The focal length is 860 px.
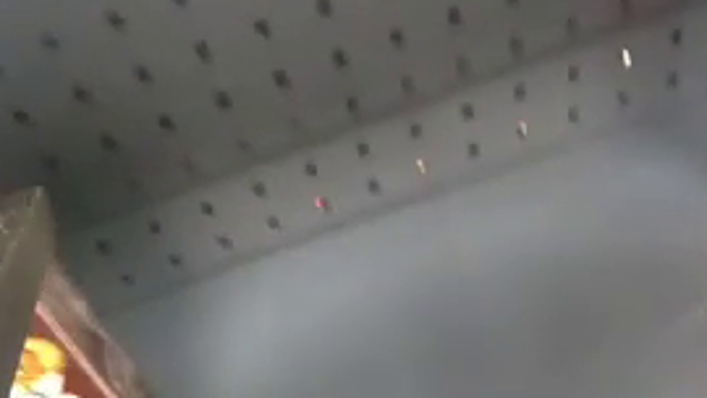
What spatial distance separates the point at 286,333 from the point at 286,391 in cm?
2.9

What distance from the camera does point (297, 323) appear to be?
0.380 m

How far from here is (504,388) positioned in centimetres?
33.8

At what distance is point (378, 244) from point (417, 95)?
71mm

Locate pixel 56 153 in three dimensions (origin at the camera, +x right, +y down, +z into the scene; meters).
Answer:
(-0.117, -0.018, 0.343)

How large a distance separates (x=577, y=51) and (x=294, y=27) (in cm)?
12.7

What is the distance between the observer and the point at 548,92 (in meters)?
0.396

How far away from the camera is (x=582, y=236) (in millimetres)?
383

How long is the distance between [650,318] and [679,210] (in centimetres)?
5.9

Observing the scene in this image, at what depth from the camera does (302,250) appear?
408 mm

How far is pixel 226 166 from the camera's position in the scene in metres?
0.372

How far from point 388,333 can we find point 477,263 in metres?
0.051

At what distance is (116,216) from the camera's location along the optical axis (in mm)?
371

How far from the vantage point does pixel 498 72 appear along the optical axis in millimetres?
381

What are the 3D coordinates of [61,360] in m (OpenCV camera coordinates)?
(-0.084, 0.047, 0.247)

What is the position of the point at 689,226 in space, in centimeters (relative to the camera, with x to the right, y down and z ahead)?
(14.1, 1.2, 37.7)

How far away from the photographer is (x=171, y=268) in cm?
39.9

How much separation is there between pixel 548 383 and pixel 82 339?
0.581ft
